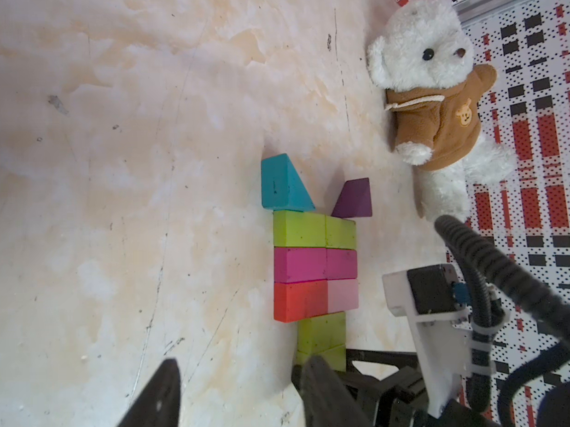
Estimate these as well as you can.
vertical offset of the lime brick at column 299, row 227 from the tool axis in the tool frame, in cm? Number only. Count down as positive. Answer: 5.9
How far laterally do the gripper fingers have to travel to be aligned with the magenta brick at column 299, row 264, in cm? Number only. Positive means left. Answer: -5.1
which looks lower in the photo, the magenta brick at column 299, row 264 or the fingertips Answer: the fingertips
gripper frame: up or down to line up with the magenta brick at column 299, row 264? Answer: down
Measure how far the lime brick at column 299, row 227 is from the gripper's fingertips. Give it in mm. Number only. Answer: 192
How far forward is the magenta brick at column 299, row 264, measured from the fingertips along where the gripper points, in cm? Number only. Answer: 15.8
